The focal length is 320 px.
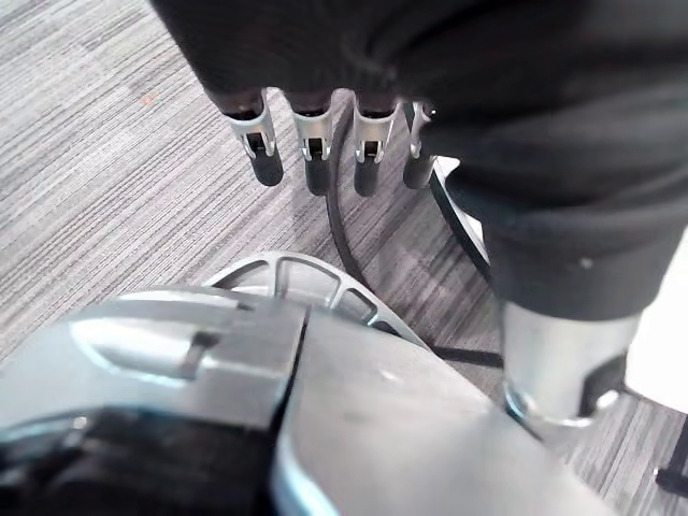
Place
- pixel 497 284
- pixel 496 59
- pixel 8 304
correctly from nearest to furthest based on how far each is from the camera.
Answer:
pixel 496 59, pixel 497 284, pixel 8 304

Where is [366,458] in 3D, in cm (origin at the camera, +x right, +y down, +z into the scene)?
(0.4, 5.4, 9.2)

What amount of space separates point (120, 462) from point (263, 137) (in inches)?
5.06

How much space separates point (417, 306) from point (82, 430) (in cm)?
59.7

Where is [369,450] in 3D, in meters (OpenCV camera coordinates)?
(0.005, 0.053, 0.095)

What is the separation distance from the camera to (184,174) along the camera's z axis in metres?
0.56

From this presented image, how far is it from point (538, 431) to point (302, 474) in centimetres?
6.5

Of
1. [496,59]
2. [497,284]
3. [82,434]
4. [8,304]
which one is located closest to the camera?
[496,59]

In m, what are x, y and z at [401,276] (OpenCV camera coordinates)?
(0.101, 0.018, 0.663)

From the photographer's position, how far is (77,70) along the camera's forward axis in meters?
0.55

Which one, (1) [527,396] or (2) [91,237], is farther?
(2) [91,237]

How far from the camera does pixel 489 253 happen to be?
7.4cm

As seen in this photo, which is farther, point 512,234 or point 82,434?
point 82,434

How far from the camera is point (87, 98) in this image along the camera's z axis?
21.43 inches

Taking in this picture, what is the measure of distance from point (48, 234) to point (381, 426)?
0.63 metres

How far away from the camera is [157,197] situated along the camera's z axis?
54.2 cm

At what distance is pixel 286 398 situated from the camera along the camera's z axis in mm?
115

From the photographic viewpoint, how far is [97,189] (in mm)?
529

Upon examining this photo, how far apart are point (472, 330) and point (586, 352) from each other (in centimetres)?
64.6

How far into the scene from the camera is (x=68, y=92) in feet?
1.76

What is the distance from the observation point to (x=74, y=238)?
51.3 cm

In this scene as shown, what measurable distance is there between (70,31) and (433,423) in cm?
82.2
